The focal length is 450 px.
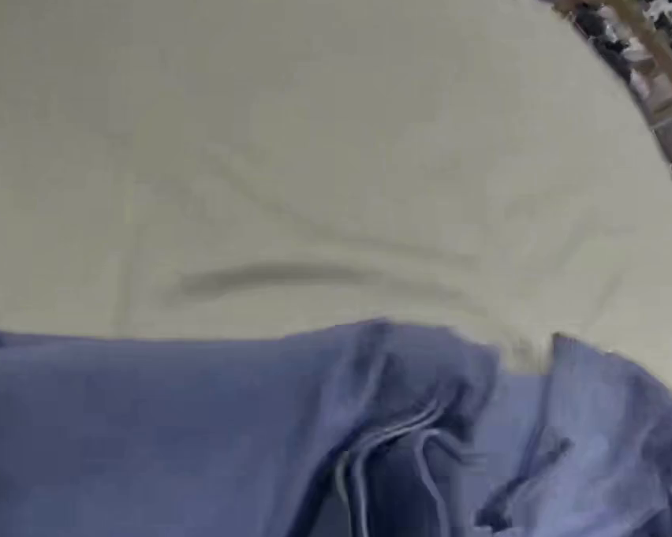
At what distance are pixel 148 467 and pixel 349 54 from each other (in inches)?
10.65

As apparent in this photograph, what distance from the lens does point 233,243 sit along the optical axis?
0.179 meters

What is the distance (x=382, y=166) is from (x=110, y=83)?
14.7 cm

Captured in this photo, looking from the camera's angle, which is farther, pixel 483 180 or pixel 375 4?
pixel 375 4

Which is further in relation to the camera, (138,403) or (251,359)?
(251,359)

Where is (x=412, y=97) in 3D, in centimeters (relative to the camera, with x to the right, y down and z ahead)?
(4.8, -12.2, 30.5)

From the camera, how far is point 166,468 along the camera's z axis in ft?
0.403

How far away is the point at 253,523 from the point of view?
12.7 cm

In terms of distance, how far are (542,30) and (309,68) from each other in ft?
2.050

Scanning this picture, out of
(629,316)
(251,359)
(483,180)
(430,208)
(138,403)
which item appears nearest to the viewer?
(138,403)

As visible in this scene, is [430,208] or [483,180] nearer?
[430,208]

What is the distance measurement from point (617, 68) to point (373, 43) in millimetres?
4310

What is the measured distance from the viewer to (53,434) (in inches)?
4.38

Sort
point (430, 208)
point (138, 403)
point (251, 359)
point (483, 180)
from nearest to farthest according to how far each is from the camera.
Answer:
point (138, 403) → point (251, 359) → point (430, 208) → point (483, 180)

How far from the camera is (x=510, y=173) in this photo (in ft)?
1.093

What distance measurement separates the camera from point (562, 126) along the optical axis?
1.549 feet

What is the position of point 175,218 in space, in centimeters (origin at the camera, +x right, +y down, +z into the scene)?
(-6.2, -2.1, 17.2)

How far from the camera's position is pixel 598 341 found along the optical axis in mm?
300

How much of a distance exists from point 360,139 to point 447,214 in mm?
67

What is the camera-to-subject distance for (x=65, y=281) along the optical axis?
13.9 cm

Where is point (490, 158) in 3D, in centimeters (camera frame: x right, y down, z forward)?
(11.3, -8.8, 32.6)

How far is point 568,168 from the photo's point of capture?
419mm

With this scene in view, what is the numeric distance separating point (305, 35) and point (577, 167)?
1.052ft
